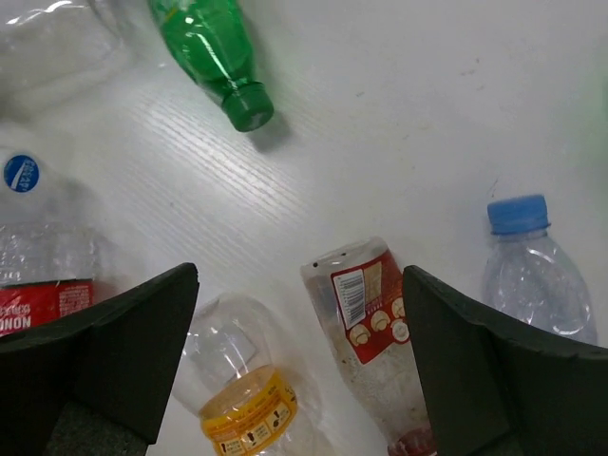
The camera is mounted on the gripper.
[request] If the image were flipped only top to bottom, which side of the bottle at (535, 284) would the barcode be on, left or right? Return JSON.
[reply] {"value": "left"}
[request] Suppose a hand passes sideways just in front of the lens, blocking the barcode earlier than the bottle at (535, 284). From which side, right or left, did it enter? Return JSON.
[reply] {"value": "left"}
